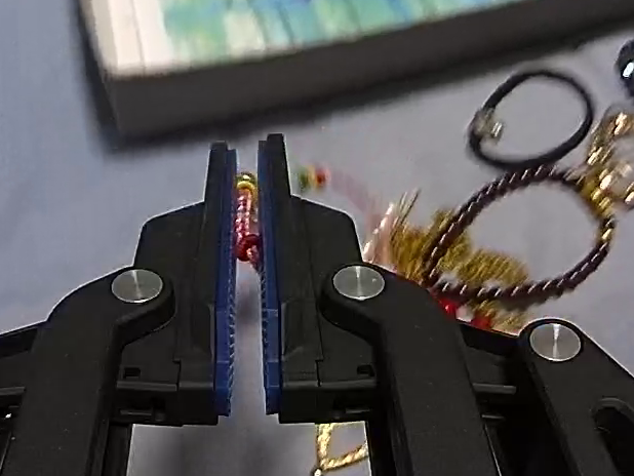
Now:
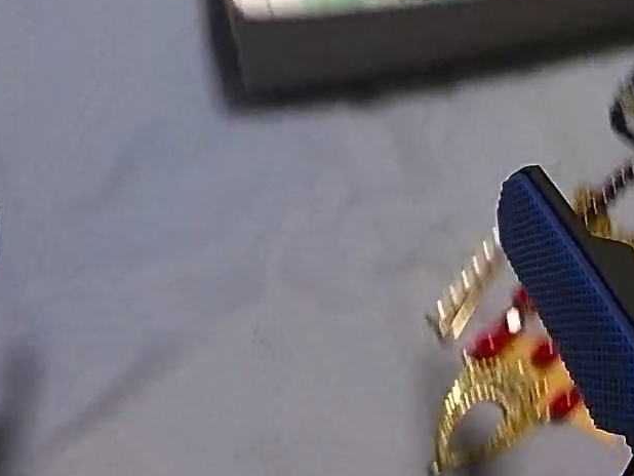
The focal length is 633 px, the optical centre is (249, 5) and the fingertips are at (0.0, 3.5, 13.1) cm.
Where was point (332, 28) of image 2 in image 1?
[199, 77]
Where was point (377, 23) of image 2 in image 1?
[241, 69]
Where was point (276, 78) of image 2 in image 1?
[148, 123]
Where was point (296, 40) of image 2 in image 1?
[165, 89]
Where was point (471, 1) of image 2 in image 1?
[334, 41]
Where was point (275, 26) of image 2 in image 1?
[143, 80]
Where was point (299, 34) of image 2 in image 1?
[166, 84]
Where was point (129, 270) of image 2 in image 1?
[28, 308]
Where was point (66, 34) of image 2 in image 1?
out of view
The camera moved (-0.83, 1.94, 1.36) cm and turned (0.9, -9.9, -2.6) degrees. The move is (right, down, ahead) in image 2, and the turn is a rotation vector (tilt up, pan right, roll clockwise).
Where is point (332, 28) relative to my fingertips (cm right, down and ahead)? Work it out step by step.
Same point in image 1: (199, 77)
Lens distortion: small
Without the rotation = (199, 77) rotated by (-0.9, 9.9, 2.6) degrees = (305, 87)
Parallax in y = 87 - 28 = 59 px
Pixels from centre = 87 - 5 = 82 px
Depth = (focal length * move down - pixels from centre * move ahead) / parallax = (633 * 1.94 - 82 * 1.36) / 59 = (1228.02 - 111.52) / 59 = 1116.5 / 59 = 18.9 cm
Right of the camera = (x - centre x) * depth / focal length = (332 - 249) * 18.9 / 633 = 2.5 cm
Down from the camera = (y - centre y) * depth / focal length = (28 - 5) * 18.9 / 633 = 0.7 cm
From the fingertips = (right, down, depth) - fingertips = (2.5, 0.7, 18.9) - (0.0, 3.5, 13.1) = (2.5, -2.8, 5.8) cm
Would the fingertips close on that exact spot? no
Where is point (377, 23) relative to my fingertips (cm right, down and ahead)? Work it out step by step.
Same point in image 1: (241, 69)
Lens distortion: small
Without the rotation = (241, 69) rotated by (-0.9, 9.9, 2.6) degrees = (348, 82)
Parallax in y = 82 - 23 = 59 px
Pixels from centre = 82 - 5 = 77 px
Depth = (focal length * move down - pixels from centre * move ahead) / parallax = (633 * 1.94 - 77 * 1.36) / 59 = (1228.02 - 104.72) / 59 = 1123.3 / 59 = 19.0 cm
Right of the camera = (x - centre x) * depth / focal length = (377 - 249) * 19.0 / 633 = 3.8 cm
Down from the camera = (y - centre y) * depth / focal length = (23 - 5) * 19.0 / 633 = 0.5 cm
From the fingertips = (right, down, depth) - fingertips = (3.8, 0.5, 19.0) - (0.0, 3.5, 13.1) = (3.8, -3.0, 5.9) cm
Would the fingertips close on that exact spot? no
